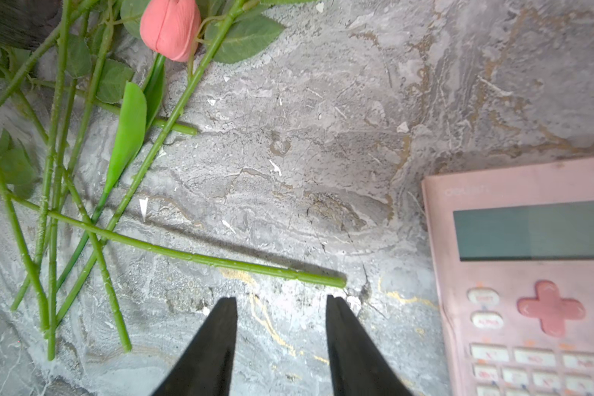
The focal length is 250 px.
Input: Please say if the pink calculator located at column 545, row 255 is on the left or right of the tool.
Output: right
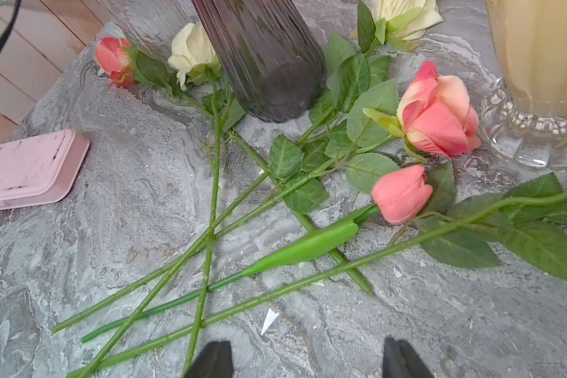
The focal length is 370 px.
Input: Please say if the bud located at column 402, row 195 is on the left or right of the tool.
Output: right
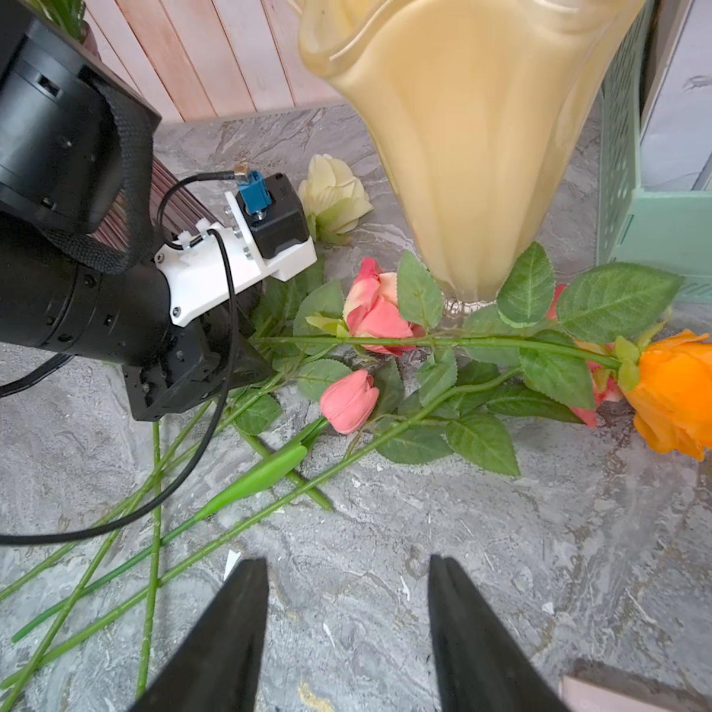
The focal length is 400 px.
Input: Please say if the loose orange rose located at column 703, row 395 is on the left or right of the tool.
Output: right
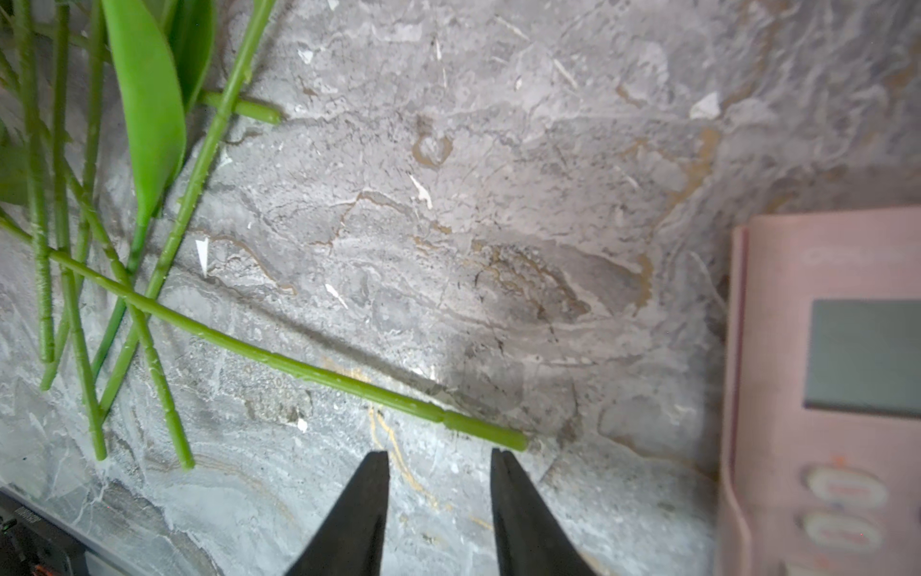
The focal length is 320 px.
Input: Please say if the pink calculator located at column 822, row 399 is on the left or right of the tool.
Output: right
